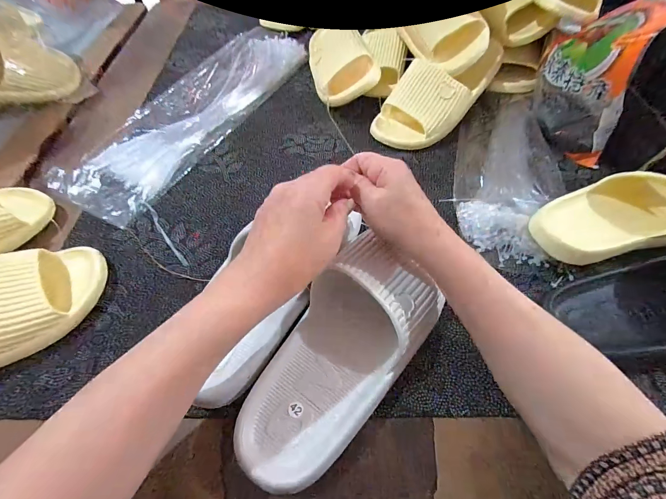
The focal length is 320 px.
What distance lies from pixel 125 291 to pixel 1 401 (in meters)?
0.140

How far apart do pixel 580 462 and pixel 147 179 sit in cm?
54.3

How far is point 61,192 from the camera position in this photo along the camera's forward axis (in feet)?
1.401

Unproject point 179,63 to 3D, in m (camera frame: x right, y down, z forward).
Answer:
(-0.299, -0.361, 0.622)

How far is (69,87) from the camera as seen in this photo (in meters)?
0.543

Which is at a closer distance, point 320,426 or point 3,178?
point 320,426

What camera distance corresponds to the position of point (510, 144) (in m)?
0.480

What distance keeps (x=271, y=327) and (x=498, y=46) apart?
54.8 cm

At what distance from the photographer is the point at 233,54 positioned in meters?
0.591

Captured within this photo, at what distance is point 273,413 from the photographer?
0.888 ft

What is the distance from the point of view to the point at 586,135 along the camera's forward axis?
453 millimetres

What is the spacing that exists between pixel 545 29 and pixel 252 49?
0.490 metres

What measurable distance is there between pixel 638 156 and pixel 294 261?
1.917 feet

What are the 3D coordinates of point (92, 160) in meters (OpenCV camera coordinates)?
(-0.342, -0.127, 0.456)

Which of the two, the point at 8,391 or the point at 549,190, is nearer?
the point at 8,391

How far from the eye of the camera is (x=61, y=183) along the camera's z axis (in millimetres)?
434

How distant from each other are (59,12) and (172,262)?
692 millimetres

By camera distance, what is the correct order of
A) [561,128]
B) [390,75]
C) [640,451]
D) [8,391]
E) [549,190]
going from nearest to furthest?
1. [640,451]
2. [8,391]
3. [549,190]
4. [561,128]
5. [390,75]

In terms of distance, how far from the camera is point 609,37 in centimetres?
38.6

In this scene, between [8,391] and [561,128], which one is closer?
[8,391]

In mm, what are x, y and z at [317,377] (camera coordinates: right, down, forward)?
(-14, 117, 290)

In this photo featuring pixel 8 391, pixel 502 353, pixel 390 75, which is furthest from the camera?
pixel 390 75

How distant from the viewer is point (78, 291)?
0.341m
